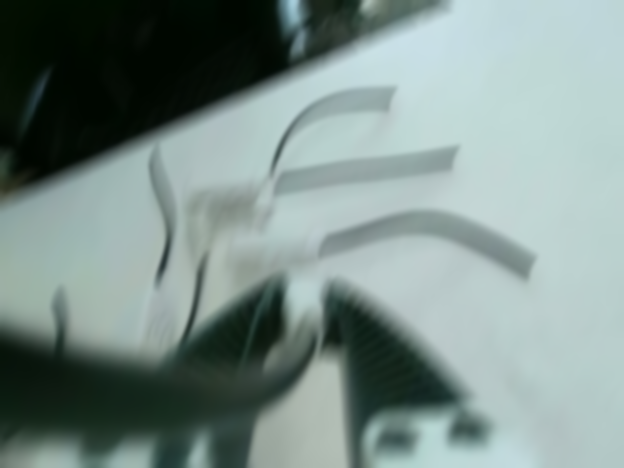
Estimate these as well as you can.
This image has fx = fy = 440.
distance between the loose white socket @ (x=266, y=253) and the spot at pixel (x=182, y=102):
38.1 cm
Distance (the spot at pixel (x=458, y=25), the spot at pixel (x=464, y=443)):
37.3 cm
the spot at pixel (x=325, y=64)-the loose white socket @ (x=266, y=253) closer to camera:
The loose white socket @ (x=266, y=253)
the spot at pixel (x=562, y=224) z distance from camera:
25.2 cm
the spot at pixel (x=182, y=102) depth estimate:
56.8 cm
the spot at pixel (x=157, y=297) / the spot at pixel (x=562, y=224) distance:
24.7 cm
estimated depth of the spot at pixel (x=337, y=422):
22.8 cm
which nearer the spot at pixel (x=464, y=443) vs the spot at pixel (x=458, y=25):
The spot at pixel (x=464, y=443)
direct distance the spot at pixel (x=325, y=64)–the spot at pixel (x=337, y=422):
29.5 cm
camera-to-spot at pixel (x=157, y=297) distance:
27.7 cm
